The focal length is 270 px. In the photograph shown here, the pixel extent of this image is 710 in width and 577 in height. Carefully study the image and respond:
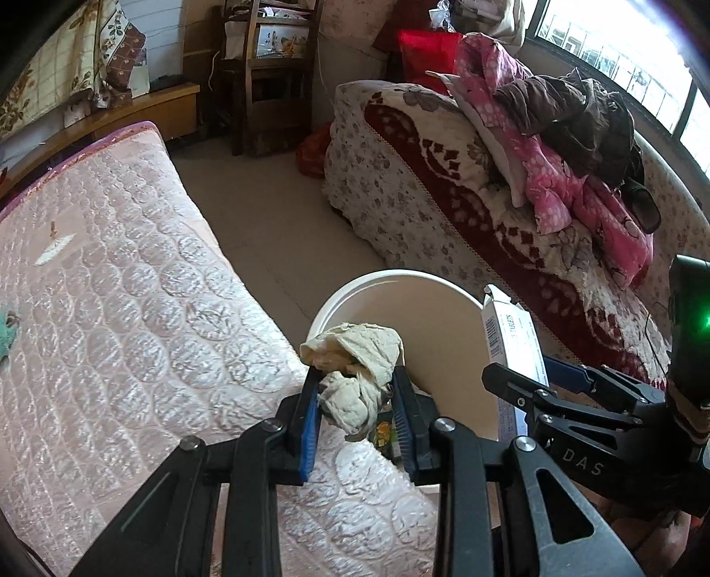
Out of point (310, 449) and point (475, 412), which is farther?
point (475, 412)

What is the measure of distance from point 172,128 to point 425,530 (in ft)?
5.005

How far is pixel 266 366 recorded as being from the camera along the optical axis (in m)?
0.156

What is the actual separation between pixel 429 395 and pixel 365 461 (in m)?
0.363

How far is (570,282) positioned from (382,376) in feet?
1.664

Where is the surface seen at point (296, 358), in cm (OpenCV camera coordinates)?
(-3.8, 3.5, 17.2)

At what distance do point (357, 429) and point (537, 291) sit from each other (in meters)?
0.499

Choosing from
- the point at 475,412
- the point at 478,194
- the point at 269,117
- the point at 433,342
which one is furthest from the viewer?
the point at 269,117

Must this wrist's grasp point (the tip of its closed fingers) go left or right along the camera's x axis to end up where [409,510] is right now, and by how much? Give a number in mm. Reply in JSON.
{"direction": "right", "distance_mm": 32}

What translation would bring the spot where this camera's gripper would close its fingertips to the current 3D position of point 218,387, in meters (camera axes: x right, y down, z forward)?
(-0.080, 0.014, 0.011)

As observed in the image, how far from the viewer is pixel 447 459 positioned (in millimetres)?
63

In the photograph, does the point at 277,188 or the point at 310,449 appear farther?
the point at 277,188

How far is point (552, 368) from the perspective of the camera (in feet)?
0.521

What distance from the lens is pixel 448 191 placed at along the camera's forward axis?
514mm

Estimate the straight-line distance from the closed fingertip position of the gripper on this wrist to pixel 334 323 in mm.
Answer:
174

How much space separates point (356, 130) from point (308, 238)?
1.251ft

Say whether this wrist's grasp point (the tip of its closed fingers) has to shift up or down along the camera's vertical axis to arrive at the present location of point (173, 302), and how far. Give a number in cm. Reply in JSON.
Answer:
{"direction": "up", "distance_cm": 3.6}

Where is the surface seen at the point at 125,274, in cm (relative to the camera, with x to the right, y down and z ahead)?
(-19.0, -2.6, 16.6)

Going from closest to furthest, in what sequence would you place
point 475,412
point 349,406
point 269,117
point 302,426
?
point 302,426 < point 349,406 < point 475,412 < point 269,117

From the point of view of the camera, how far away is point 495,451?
66 millimetres

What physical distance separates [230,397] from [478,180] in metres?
0.579

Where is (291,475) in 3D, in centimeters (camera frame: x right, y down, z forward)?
(-1.7, 4.5, 6.1)

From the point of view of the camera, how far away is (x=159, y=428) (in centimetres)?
11.6

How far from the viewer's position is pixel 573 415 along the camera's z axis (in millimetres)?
90

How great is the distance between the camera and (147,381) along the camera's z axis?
129 millimetres

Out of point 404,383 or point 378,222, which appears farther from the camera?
point 378,222

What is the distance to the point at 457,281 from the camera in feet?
2.050
